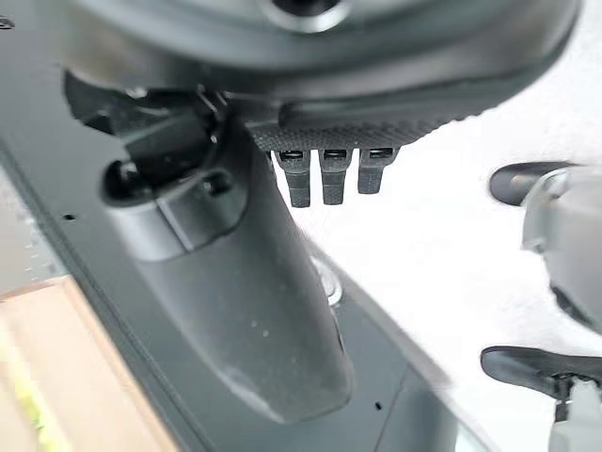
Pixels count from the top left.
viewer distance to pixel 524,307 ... 18 inches.
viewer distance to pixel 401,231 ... 21 inches.
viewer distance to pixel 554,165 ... 16 inches.
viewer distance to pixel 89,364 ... 12 inches.
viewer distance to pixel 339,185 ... 7 inches.
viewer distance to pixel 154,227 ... 2 inches.
